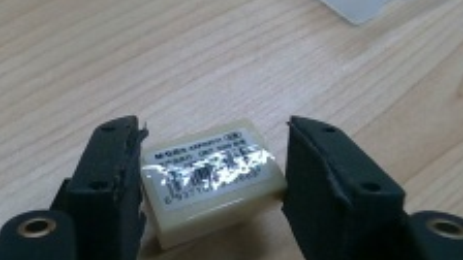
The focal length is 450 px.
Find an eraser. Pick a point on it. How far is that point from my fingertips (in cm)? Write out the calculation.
Where the fingertips would meet: pixel (207, 158), depth ≈ 11.4 cm
Eraser: pixel (213, 180), depth ≈ 9.2 cm
Ahead = object depth - fingertip depth = 9.2 - 11.4 = -2.2 cm
Right of the fingertips ≈ -0.1 cm
Down from the fingertips ≈ 0.3 cm
Distance = √(ahead² + right² + down²) = √((-2.2)² + (-0.1)² + 0.3²) = 2.2 cm
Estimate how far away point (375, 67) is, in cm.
15.4
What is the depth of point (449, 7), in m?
0.170
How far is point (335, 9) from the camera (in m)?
0.167
